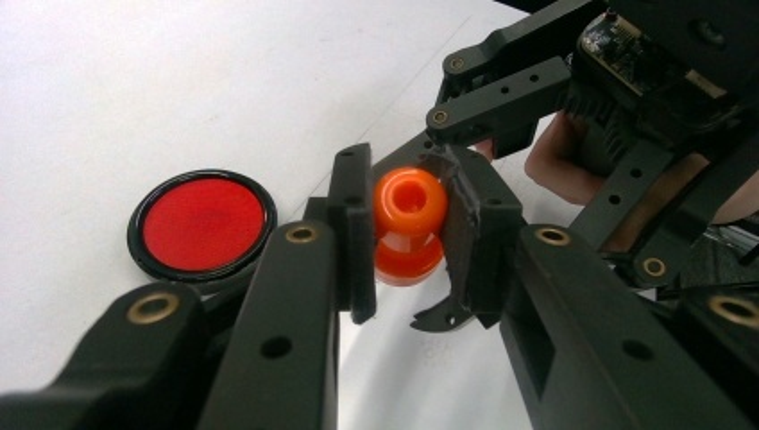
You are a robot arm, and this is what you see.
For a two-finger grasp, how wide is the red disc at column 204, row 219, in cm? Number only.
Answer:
5
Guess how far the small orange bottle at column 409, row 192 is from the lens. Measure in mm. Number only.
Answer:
105
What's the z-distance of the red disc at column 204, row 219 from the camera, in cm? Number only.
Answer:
19
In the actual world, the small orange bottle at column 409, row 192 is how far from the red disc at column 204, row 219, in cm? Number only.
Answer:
13
